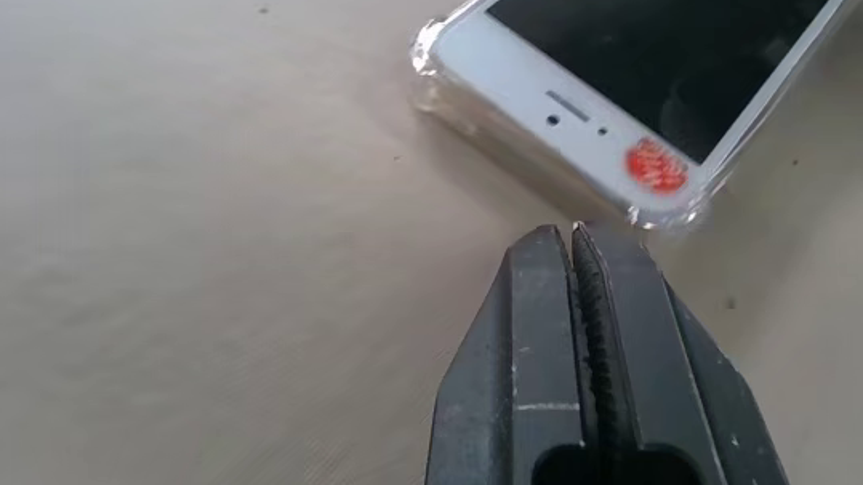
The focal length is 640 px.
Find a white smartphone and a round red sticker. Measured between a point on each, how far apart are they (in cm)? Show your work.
White smartphone: pixel (642, 45), depth: about 12.7 cm
Round red sticker: pixel (654, 165), depth: about 11.4 cm
Gap in the image plane: about 2.5 cm
Depth gap = 12.7 - 11.4 = 1.3 cm
Straight-line distance = sqrt(gap in the image plane^2 + depth gap^2) = sqrt(2.5^2 + 1.3^2) = 2.8 cm
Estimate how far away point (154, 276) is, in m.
0.09
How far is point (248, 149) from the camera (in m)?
0.11
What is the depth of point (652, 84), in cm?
12.2
